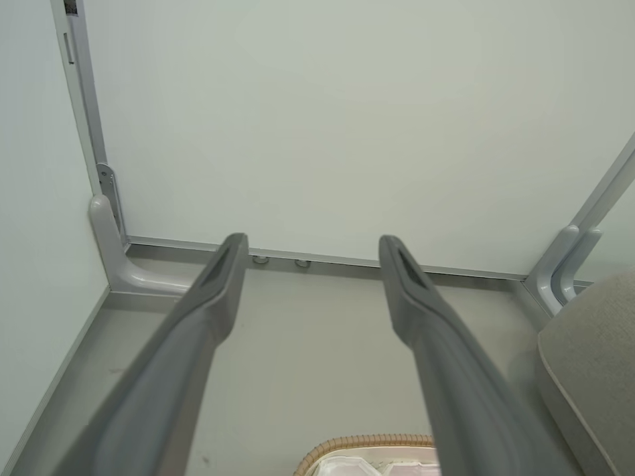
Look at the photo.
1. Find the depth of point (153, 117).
Approximately 20.4 inches.
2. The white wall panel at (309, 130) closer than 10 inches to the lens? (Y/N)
N.
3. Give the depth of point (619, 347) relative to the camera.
Approximately 18.0 inches.
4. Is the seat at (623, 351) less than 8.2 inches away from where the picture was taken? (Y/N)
N.
